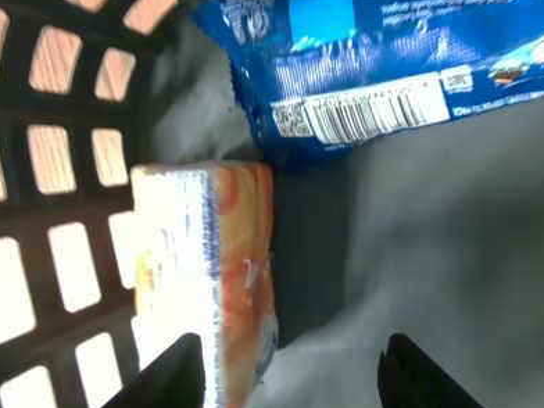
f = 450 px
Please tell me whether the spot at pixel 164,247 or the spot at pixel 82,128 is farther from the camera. spot at pixel 82,128
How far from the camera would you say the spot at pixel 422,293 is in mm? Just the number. 150
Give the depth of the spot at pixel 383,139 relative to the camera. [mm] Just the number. 149
